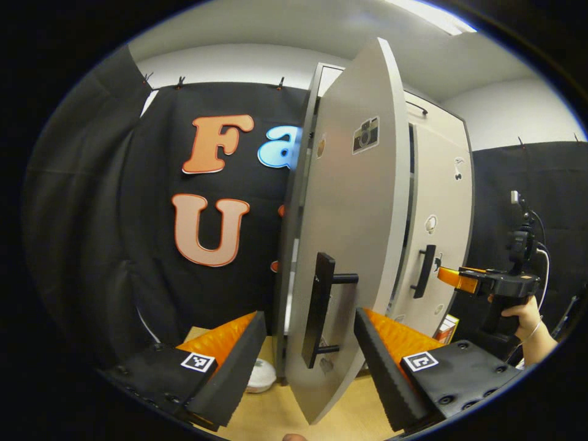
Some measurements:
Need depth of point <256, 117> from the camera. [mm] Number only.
699
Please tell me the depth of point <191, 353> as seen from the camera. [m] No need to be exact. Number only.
0.07
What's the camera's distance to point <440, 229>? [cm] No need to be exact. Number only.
38
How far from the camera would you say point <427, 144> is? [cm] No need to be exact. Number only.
38
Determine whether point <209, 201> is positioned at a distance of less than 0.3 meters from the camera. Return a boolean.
false
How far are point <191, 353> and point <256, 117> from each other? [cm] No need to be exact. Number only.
85
